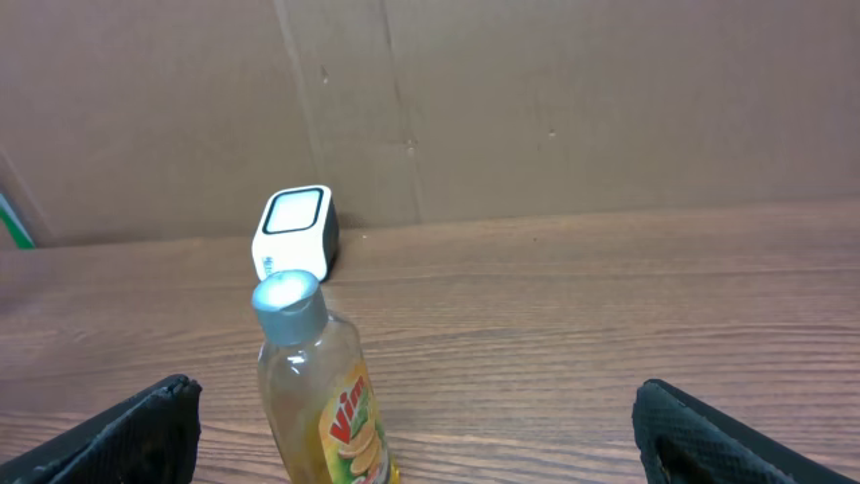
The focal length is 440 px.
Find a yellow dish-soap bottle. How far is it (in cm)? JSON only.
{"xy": [312, 369], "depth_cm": 21.2}
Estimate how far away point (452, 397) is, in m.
0.34
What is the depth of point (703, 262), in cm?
45.1
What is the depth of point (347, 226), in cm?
69.4
